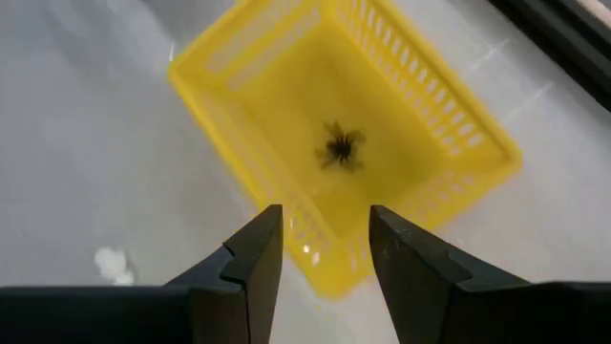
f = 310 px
The yellow basket at (x=250, y=125): still ahead of the fingertips after they advance 5 cm in the direction they face? Reply YES or NO.
YES.

is the yellow basket at (x=250, y=125) left of the jaws
Reply YES or NO.
YES.

wrist view, how much up or down to line the jaws with the yellow basket at (x=250, y=125), in centimetres?
Up: 1.0 cm.

